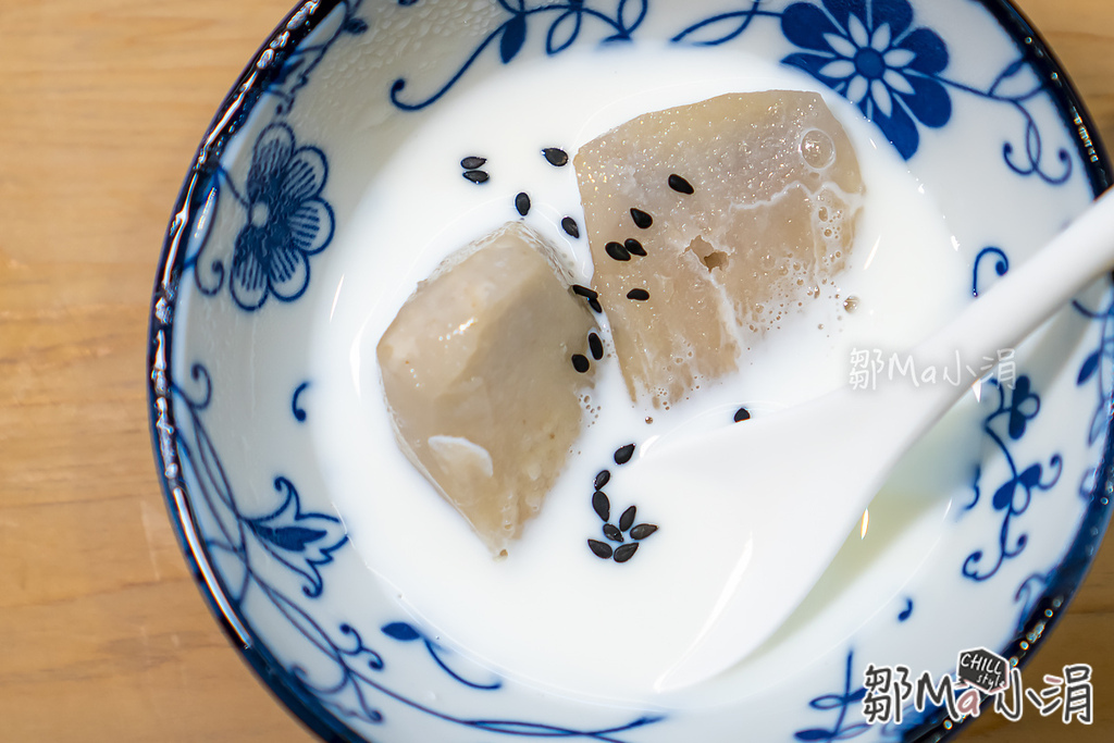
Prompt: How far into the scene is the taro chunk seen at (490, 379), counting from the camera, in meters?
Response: 0.112

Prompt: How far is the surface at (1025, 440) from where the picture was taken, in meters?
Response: 0.116

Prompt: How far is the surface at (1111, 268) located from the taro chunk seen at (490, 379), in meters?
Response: 0.069

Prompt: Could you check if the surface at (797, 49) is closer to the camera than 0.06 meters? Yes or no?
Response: no

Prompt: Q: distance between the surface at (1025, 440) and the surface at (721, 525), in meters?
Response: 0.038

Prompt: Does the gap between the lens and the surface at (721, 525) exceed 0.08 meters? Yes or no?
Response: yes

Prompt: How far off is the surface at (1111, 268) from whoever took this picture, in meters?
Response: 0.104

